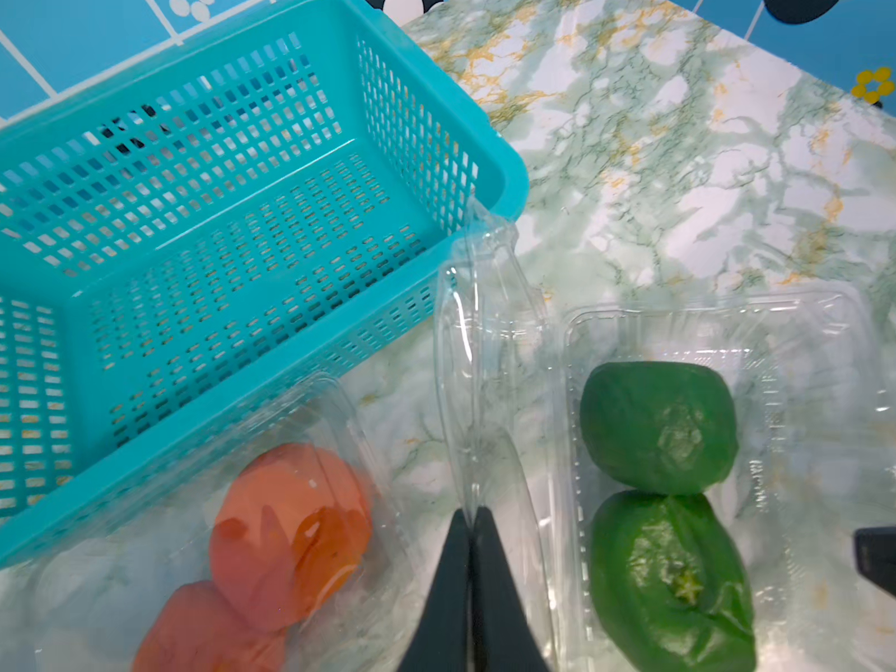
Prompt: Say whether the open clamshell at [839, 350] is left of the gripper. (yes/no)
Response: no

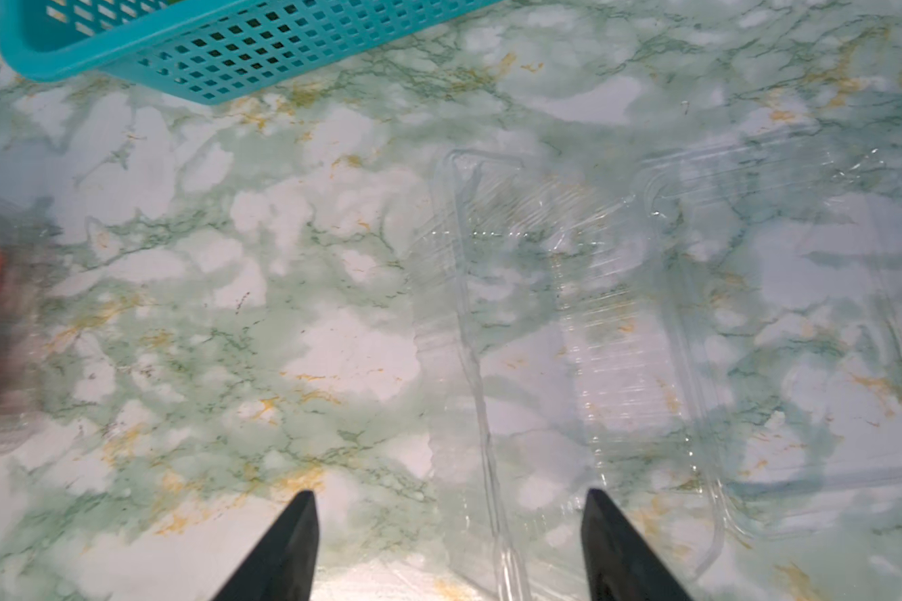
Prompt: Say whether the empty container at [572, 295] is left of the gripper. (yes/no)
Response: no

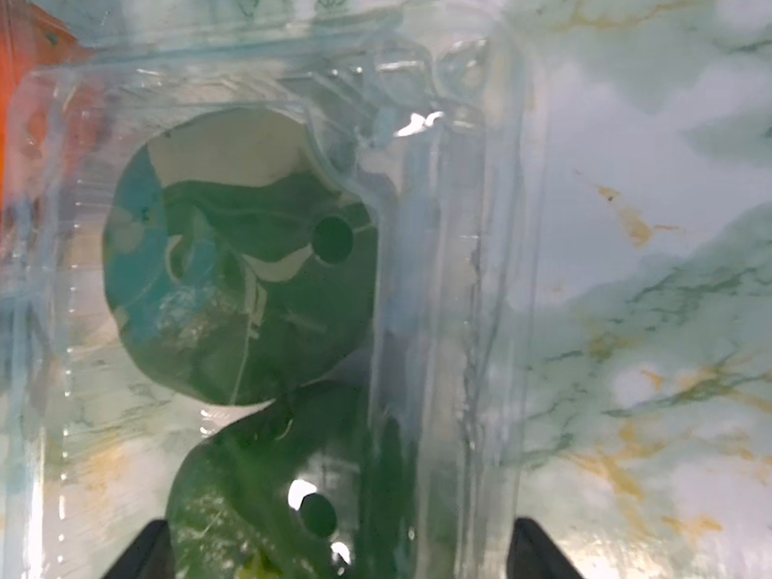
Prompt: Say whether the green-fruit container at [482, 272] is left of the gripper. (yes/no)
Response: no

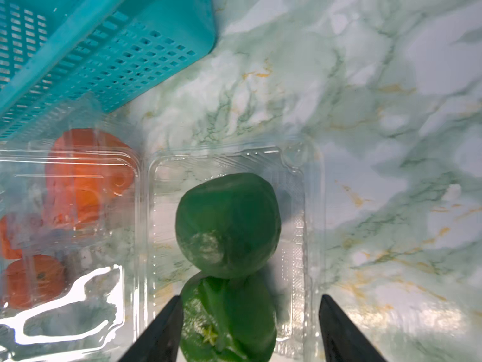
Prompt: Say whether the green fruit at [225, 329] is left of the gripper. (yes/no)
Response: yes

